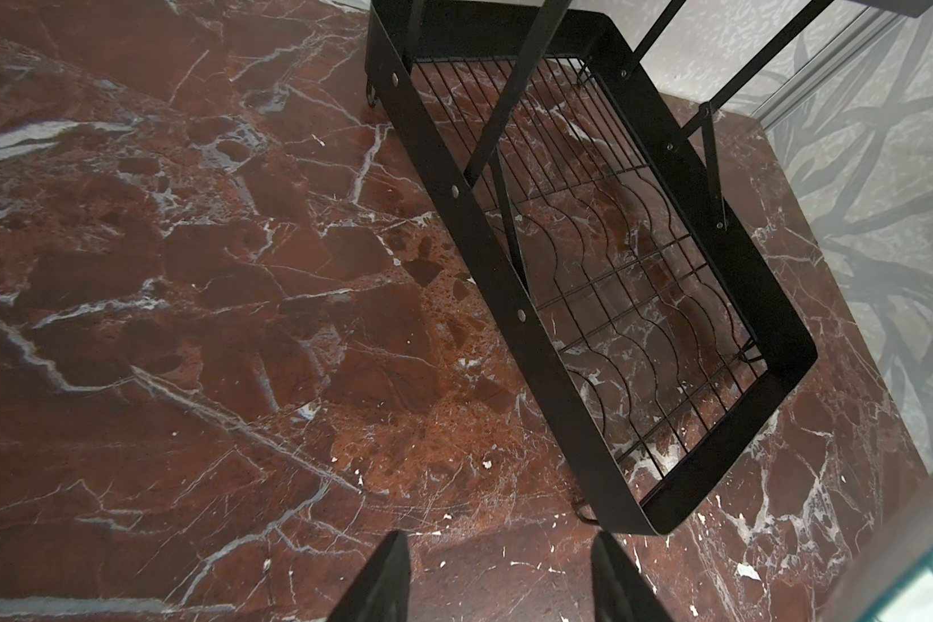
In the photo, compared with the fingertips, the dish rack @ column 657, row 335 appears higher.
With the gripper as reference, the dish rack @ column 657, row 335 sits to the right.
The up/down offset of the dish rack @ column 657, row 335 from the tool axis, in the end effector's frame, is 3in down.
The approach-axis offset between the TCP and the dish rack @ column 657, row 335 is 11in.
